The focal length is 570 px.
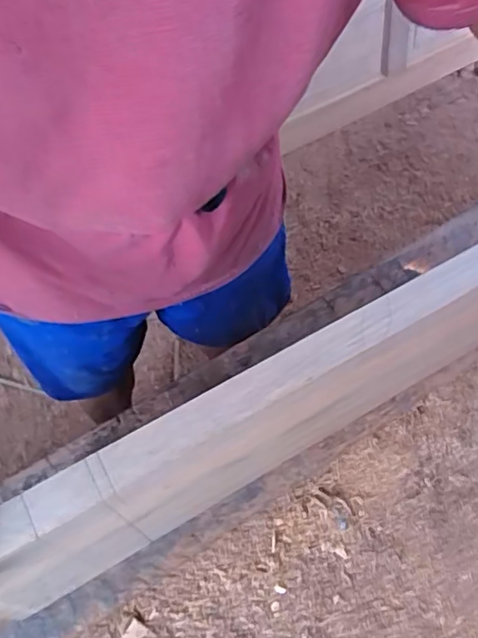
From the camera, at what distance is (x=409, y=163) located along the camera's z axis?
1668 millimetres

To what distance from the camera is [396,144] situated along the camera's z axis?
1695mm

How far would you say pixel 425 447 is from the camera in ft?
2.53

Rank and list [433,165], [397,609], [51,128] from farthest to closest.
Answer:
[433,165]
[397,609]
[51,128]

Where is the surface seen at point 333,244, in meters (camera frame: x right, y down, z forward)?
(0.260, -0.199, 1.527)

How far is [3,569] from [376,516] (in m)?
0.47

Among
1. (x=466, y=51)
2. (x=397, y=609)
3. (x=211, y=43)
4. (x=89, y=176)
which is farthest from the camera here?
(x=466, y=51)

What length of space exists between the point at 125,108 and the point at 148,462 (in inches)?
10.32

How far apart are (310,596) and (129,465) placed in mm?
393

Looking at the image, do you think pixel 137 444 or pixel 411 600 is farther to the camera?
pixel 411 600

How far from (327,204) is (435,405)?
89.6cm

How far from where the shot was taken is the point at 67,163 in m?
0.35

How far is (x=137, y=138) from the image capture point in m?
0.33

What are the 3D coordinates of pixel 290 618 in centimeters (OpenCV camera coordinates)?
(6.5, 37.3, 69.4)

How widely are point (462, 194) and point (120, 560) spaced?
1411 mm

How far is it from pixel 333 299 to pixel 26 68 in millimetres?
514

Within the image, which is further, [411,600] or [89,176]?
[411,600]

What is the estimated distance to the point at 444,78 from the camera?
5.945 feet

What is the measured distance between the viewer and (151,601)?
70.2 cm

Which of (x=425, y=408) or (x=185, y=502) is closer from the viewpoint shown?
(x=185, y=502)

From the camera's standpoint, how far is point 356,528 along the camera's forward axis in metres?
0.73

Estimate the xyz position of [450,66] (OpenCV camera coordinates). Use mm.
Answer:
(695, -825, 1831)

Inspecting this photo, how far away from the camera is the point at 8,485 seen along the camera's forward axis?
2.089 feet
